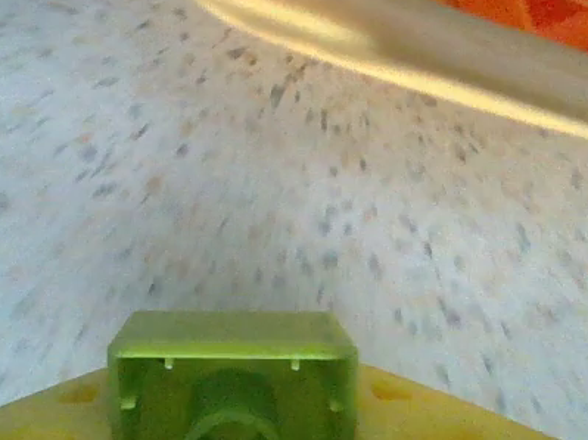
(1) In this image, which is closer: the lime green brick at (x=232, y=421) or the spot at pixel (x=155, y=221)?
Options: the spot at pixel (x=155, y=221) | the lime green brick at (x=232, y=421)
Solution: the lime green brick at (x=232, y=421)
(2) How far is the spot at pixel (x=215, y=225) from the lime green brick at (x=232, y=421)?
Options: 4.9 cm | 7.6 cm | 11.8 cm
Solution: 4.9 cm
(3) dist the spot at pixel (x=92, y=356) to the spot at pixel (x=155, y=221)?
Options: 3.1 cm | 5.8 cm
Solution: 3.1 cm
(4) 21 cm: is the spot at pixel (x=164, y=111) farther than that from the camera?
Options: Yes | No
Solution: No
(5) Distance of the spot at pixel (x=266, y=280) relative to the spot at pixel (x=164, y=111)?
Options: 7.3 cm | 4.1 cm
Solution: 4.1 cm
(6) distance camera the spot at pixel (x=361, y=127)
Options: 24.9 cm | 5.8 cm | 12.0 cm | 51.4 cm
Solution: 12.0 cm
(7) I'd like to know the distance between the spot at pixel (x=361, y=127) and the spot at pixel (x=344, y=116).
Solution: 0.4 cm.
